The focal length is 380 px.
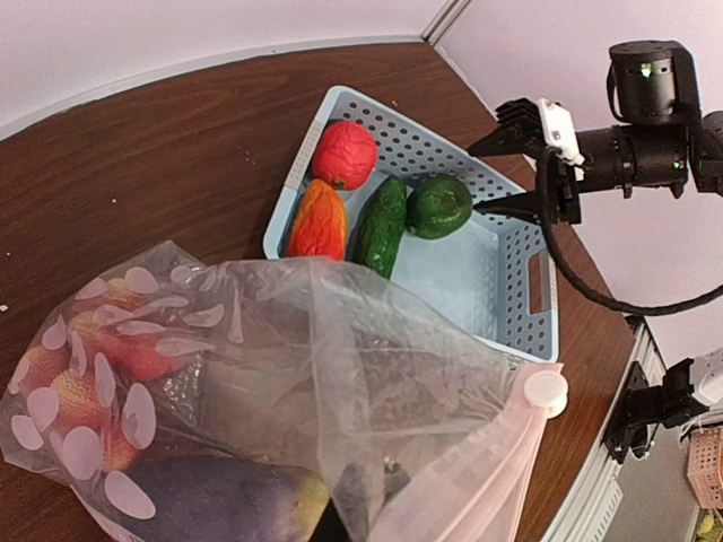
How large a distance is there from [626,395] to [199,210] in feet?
2.18

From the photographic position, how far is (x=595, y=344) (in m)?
0.53

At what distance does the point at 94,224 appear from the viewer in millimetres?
268

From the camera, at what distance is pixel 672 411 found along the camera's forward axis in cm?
41.7

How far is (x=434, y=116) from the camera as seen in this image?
21.02 inches

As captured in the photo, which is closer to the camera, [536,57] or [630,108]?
[630,108]

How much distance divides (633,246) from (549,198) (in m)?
0.45

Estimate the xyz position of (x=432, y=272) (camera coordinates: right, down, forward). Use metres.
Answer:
(0.066, -0.011, 0.414)

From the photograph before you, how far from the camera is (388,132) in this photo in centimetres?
37.8

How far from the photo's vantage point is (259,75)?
0.41 meters

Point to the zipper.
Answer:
[486,474]

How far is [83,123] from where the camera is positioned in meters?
0.29

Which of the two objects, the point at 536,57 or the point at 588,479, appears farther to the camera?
the point at 536,57

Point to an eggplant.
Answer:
[214, 498]

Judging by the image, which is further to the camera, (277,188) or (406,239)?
(406,239)

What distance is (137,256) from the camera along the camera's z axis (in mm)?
276

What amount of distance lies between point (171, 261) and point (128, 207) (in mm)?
73

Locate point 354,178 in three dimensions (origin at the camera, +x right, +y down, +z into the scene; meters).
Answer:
(-0.017, -0.100, 0.356)

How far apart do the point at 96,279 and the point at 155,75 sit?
261 millimetres
